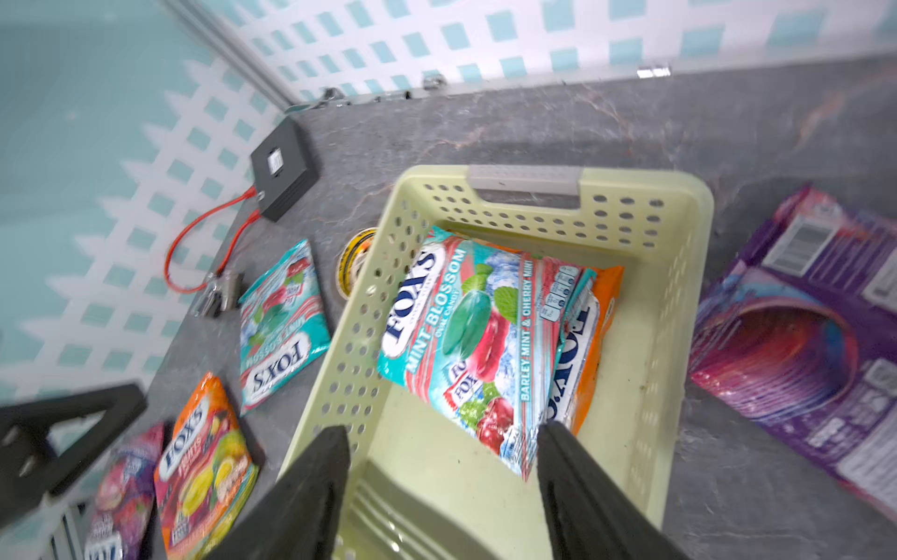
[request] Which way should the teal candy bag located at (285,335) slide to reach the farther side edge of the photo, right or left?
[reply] Right.
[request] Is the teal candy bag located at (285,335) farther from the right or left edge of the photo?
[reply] Right.
